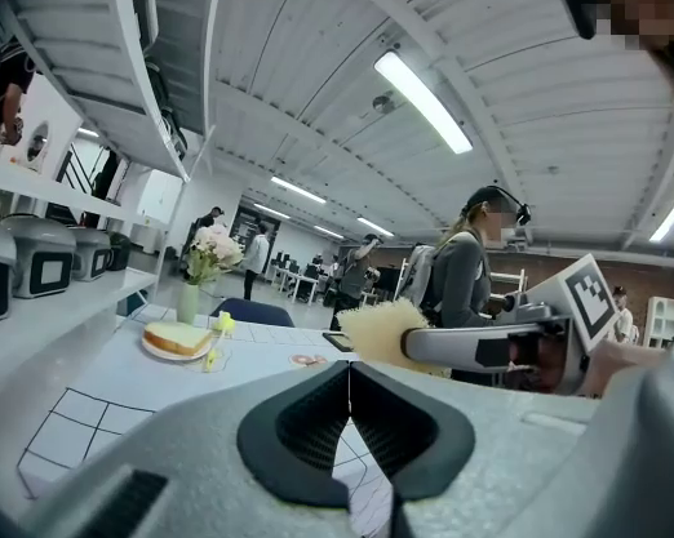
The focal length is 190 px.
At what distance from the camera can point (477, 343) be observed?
0.11m

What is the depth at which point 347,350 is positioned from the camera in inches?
26.44

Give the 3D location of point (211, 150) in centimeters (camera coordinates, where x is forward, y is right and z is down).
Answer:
(328.9, -262.8, -243.3)

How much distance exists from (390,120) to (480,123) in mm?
1026

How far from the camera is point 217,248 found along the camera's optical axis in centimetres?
44.7

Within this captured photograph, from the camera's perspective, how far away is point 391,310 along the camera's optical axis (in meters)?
0.15

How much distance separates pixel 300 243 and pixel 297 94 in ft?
10.97

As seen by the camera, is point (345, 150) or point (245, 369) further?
point (345, 150)

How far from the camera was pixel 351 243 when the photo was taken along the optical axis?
16.744 feet

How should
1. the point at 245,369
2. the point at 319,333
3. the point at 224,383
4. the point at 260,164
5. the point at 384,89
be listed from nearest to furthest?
1. the point at 224,383
2. the point at 245,369
3. the point at 319,333
4. the point at 384,89
5. the point at 260,164

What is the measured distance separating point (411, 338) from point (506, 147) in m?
2.72

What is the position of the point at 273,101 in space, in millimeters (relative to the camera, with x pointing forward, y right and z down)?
(2006, -858, -2170)

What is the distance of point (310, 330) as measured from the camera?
795mm

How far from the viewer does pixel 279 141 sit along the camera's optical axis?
286.7cm

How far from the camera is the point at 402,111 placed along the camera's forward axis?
5.653 feet

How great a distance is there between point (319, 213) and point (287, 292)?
2136 mm

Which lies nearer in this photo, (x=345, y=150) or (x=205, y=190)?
(x=345, y=150)

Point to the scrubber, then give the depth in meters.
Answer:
[380, 332], 0.146 meters
